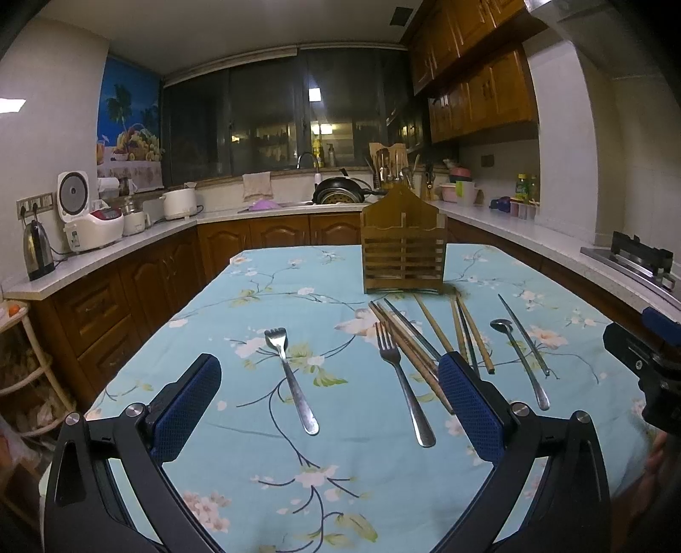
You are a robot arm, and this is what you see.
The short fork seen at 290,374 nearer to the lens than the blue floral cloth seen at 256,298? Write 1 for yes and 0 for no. 1
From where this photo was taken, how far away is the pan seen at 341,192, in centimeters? Roughly 149.1 cm from the viewpoint.
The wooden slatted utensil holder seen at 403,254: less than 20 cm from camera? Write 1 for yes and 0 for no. 0
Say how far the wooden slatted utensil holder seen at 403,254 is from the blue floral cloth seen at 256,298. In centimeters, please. About 26.5 cm.
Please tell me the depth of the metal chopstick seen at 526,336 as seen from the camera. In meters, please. I'd estimate 0.275 m.
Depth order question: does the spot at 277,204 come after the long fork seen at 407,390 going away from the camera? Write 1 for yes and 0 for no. 1
